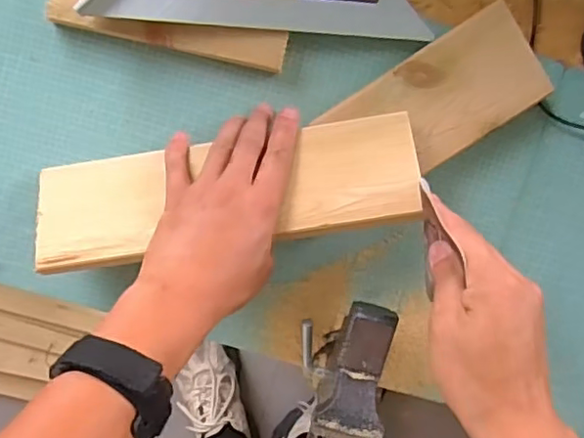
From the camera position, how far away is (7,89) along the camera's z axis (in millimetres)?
472

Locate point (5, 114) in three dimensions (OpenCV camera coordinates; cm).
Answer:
(-22.5, -8.2, 47.6)

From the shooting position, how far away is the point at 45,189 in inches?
18.23

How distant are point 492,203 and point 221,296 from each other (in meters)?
0.249

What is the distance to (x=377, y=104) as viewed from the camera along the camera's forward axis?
0.459 meters

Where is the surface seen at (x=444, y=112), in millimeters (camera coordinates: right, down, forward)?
(118, -82, 461)

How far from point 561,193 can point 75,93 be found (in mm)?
401

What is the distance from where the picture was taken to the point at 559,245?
0.502 meters

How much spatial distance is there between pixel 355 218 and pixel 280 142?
7.9 centimetres

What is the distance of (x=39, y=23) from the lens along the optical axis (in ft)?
1.523

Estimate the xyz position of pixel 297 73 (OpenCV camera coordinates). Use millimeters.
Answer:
(5, -114, 471)

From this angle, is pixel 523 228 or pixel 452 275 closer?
pixel 452 275

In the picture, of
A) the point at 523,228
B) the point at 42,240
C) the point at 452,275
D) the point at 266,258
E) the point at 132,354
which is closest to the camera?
the point at 132,354

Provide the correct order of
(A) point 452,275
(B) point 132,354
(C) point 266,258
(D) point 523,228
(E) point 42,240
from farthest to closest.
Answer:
(D) point 523,228 → (E) point 42,240 → (C) point 266,258 → (A) point 452,275 → (B) point 132,354

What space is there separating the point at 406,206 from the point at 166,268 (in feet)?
0.545

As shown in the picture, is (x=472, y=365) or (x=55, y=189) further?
(x=55, y=189)

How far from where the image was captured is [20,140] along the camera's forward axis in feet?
1.577

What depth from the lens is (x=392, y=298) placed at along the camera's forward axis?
20.04 inches

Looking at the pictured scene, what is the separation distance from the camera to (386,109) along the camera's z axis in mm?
459

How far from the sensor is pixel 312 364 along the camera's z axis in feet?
1.593

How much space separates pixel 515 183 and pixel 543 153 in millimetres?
33

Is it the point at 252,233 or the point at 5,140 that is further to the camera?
the point at 5,140

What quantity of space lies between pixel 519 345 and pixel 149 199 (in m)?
0.268
